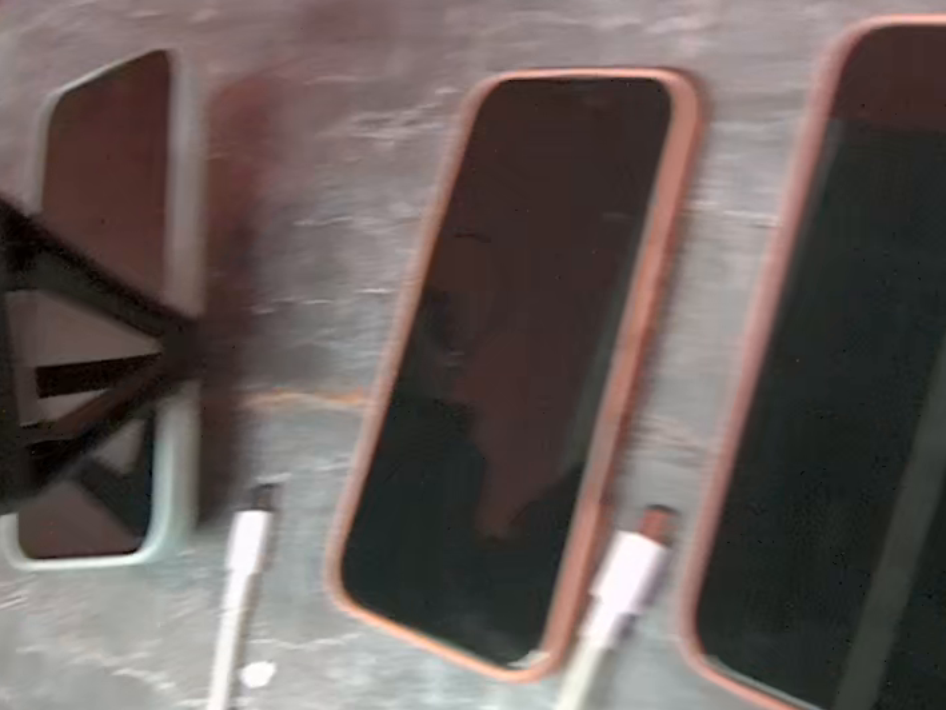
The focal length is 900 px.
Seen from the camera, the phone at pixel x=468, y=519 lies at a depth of 23.3 centimetres.
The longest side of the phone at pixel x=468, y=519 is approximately 15.3 centimetres.
